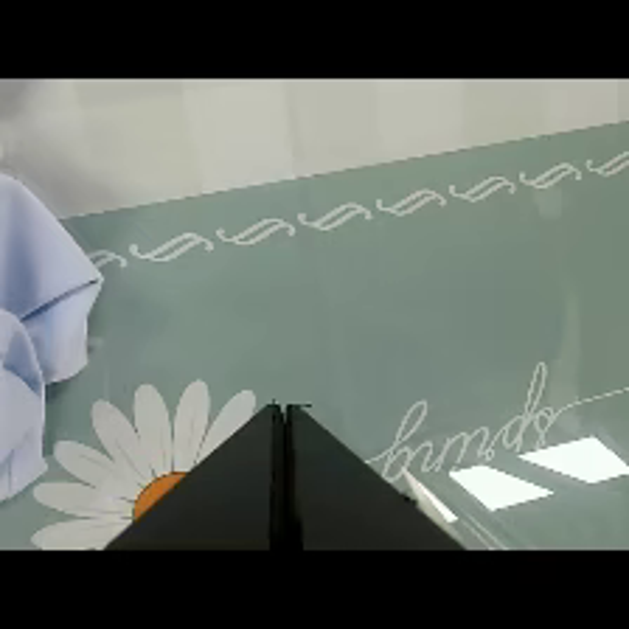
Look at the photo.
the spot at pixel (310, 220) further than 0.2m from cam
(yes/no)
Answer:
Yes
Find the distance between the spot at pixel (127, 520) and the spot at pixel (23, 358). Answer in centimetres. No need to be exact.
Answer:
8cm
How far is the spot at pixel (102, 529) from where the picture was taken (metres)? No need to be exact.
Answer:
0.29m
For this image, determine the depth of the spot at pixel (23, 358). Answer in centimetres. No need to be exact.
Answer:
26cm
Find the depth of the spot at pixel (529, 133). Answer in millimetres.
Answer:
301mm
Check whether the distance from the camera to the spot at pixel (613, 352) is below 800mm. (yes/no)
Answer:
Yes
